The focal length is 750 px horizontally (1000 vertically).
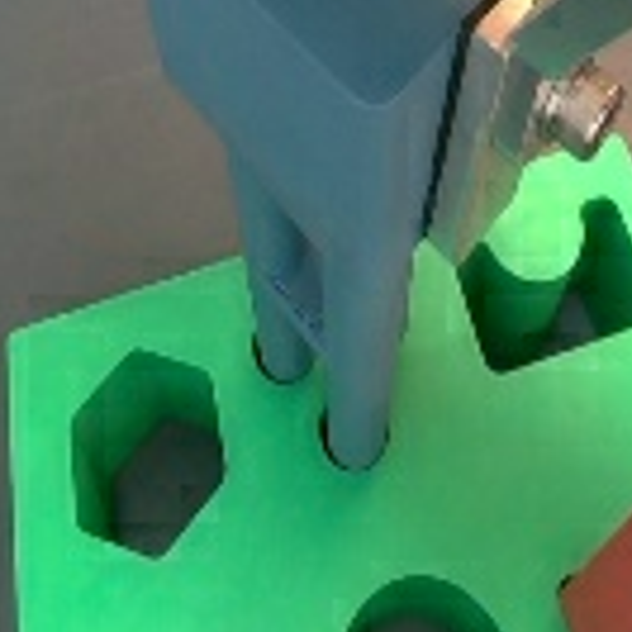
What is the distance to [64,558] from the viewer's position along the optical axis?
0.230m

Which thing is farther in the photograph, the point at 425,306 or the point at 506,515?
the point at 425,306

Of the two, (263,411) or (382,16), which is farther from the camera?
(263,411)

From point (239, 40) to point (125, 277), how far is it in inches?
8.03

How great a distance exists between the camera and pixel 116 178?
337 millimetres

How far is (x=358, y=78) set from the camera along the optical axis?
0.364ft

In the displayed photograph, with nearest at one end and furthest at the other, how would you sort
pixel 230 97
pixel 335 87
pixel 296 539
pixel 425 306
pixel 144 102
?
pixel 335 87 < pixel 230 97 < pixel 296 539 < pixel 425 306 < pixel 144 102

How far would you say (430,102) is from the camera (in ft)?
0.388

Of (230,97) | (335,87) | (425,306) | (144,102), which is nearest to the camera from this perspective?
(335,87)

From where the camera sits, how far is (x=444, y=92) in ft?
0.397

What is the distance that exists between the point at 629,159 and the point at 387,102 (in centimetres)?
19.5

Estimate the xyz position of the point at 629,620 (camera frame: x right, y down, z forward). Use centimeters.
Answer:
(7.2, 5.2, 18.0)

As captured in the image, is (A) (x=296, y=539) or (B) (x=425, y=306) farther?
(B) (x=425, y=306)

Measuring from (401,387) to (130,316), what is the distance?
0.309ft

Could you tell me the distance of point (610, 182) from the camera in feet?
0.886

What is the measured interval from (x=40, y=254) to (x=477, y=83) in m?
0.255

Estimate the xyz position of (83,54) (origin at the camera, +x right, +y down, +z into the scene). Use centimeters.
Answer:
(-11.7, -9.9, 36.2)

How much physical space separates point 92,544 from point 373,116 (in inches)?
6.34

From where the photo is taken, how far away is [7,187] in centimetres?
33.6

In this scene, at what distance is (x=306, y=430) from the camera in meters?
0.242

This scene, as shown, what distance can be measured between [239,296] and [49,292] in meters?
0.106

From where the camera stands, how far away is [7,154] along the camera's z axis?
34.3 cm

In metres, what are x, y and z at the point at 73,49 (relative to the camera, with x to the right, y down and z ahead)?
(-0.123, -0.101, 0.364)
